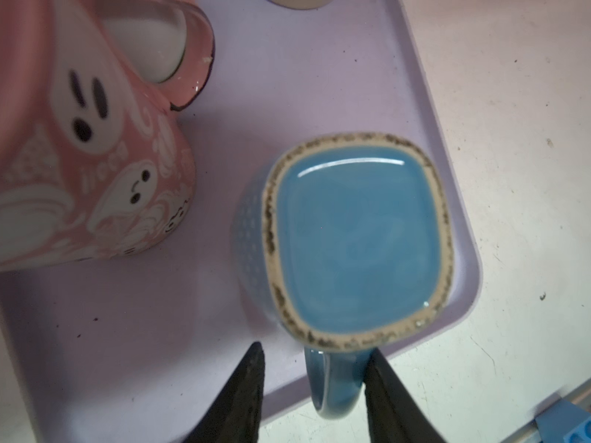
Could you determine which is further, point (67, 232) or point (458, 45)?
point (458, 45)

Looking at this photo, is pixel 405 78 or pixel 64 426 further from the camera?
pixel 405 78

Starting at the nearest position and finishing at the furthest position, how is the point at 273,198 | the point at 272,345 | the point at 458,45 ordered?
the point at 273,198 < the point at 272,345 < the point at 458,45

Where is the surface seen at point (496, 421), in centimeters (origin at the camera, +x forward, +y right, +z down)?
(17.8, 15.1, 14.0)

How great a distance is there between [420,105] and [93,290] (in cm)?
23.6

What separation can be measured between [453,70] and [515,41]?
71mm

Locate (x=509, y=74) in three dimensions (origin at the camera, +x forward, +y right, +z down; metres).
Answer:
(0.193, 0.180, -0.116)

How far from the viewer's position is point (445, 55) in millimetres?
185

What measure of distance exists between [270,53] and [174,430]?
22.2 cm

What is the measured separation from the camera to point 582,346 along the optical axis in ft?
0.625

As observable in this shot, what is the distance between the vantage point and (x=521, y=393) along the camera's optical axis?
18.1cm

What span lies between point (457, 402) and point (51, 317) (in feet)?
0.857

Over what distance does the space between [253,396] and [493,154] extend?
227 mm

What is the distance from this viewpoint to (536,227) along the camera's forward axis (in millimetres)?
190

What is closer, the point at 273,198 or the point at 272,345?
the point at 273,198

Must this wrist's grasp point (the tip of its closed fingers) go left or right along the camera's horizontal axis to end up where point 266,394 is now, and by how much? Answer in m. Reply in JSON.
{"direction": "left", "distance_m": 0.024}

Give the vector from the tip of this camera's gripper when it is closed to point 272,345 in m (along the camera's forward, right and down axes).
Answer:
(0.063, -0.020, 0.023)

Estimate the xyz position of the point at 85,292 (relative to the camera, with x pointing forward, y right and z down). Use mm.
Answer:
(146, -115, 36)

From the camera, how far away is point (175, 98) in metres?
0.136

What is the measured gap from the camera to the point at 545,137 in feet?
0.640

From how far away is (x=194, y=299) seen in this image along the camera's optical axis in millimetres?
153

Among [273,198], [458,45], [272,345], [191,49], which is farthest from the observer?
[458,45]

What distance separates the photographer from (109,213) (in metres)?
0.084

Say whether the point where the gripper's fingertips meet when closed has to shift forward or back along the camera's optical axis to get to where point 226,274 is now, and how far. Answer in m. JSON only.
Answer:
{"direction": "forward", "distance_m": 0.061}

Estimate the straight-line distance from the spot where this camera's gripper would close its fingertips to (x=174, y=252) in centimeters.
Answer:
10.2

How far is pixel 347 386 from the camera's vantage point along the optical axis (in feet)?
0.252

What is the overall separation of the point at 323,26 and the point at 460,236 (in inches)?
6.70
